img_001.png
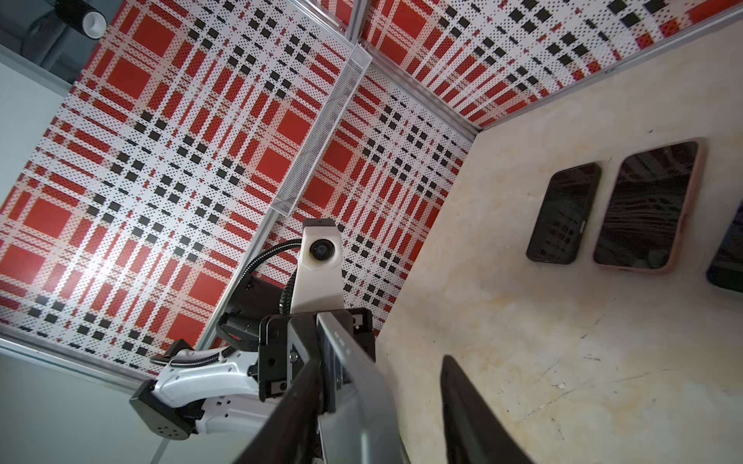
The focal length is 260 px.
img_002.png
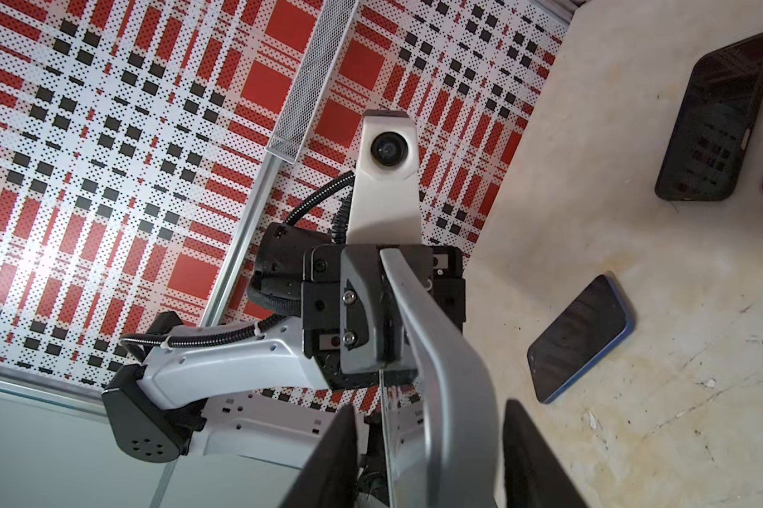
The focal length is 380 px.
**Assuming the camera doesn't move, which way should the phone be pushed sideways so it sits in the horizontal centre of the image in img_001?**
left

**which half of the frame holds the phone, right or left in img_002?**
right

